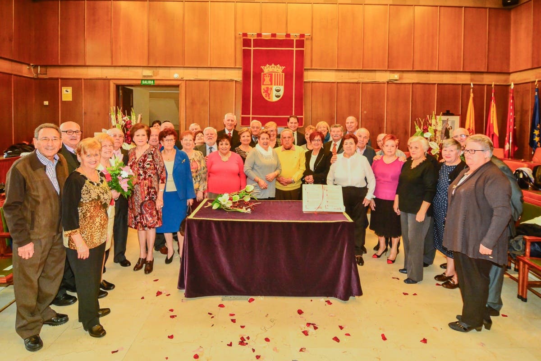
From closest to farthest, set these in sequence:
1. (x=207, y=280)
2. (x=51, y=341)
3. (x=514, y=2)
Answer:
(x=51, y=341), (x=207, y=280), (x=514, y=2)

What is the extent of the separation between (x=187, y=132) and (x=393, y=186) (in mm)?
2785

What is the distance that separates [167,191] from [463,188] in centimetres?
319

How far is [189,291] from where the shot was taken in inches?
150

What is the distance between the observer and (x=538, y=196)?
505 centimetres

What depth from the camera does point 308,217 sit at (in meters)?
3.87

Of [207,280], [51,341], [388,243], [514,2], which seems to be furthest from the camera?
[514,2]

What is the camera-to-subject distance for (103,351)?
2.88 meters

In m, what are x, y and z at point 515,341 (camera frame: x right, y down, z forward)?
(1.95, 1.28, 3.11)

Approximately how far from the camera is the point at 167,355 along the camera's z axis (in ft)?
9.32

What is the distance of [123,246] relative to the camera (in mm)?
4875

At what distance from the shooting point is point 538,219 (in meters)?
4.27

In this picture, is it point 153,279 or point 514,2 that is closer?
point 153,279

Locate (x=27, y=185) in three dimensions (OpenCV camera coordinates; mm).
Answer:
(-1744, 34, 2795)

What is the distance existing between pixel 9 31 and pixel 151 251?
807 centimetres

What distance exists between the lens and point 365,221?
16.7 feet

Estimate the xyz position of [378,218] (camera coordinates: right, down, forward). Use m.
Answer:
(1.39, 0.48, 5.01)

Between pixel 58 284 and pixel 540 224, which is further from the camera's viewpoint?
pixel 540 224

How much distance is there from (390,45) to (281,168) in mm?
6625

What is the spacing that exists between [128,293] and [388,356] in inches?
102

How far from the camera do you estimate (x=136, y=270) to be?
4645mm

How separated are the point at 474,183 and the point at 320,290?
1724 millimetres

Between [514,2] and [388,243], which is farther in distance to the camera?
[514,2]
